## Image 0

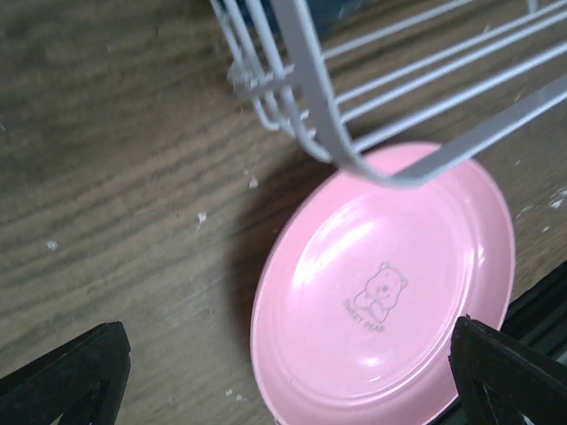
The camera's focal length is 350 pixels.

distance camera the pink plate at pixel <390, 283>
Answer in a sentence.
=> The pink plate at pixel <390, 283> sits about 236 mm away.
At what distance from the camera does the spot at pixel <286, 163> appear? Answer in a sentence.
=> The camera is 194 mm from the spot at pixel <286, 163>.
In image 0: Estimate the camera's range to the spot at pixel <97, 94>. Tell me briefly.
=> 152 mm from the camera.
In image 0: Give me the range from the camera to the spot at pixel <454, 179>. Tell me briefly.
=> About 225 mm.
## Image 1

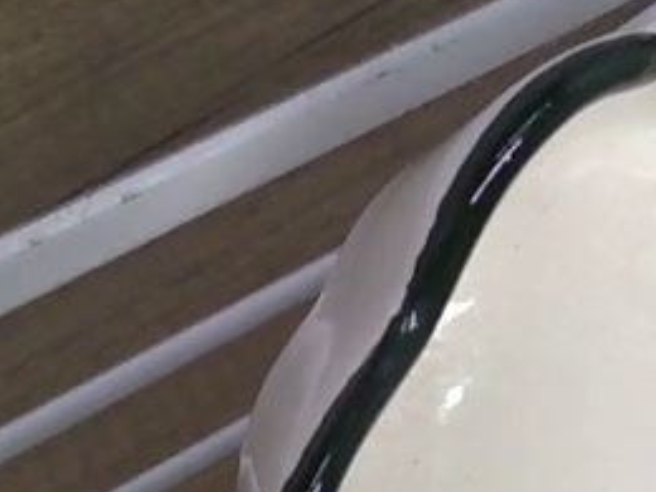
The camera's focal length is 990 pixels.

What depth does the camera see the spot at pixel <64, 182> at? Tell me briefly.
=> 219 mm.
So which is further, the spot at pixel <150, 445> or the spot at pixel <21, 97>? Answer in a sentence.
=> My answer is the spot at pixel <21, 97>.
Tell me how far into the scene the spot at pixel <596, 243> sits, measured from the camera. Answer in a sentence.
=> It's roughly 113 mm from the lens.
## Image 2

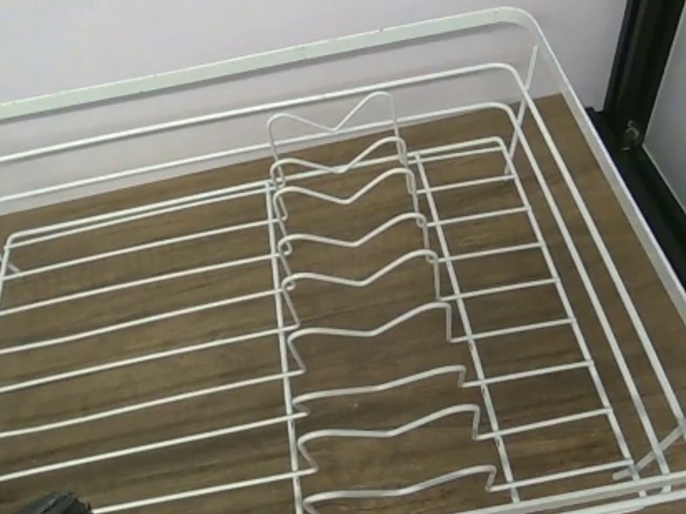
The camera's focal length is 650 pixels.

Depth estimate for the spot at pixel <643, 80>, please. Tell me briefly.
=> Depth: 501 mm.
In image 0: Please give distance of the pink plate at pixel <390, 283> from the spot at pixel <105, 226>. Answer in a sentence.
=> It comes to 177 mm.
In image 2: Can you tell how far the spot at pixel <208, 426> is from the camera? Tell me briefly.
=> Estimated at 390 mm.
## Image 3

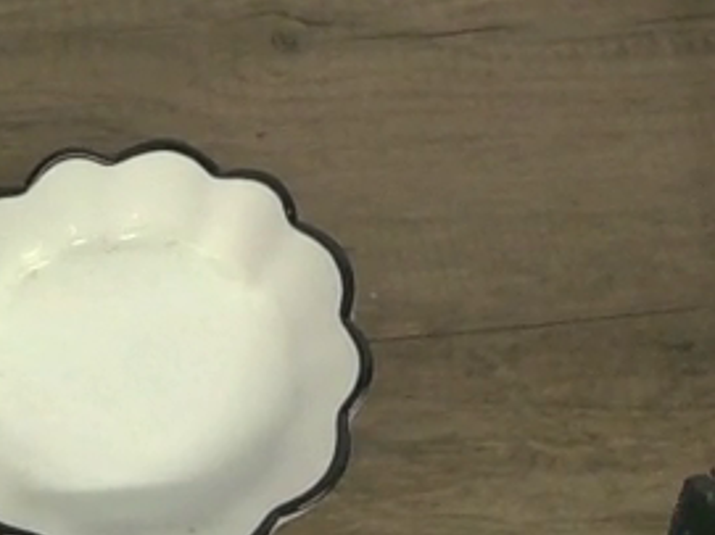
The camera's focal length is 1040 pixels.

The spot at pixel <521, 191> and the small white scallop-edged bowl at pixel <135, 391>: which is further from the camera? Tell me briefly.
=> Probably the spot at pixel <521, 191>.
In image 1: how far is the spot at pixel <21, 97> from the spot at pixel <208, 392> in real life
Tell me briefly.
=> About 83 mm.
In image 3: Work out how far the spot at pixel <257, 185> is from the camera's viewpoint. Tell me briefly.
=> Roughly 342 mm.
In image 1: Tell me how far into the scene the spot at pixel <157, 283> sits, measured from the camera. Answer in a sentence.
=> It's 211 mm away.
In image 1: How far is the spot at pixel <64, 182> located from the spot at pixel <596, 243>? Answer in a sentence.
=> My estimate is 139 mm.
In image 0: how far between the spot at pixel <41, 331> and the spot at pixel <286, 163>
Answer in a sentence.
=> I get 146 mm.
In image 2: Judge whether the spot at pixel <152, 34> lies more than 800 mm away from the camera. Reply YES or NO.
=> NO.
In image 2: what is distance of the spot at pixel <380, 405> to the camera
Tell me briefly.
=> Around 382 mm.
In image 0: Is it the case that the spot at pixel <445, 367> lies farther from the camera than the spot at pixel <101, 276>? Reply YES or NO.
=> YES.
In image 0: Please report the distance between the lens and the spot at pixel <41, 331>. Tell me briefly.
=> Around 162 mm.
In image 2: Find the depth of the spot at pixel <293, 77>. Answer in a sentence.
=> Its depth is about 487 mm.
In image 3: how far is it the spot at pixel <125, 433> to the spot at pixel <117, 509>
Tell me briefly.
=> Approximately 25 mm.
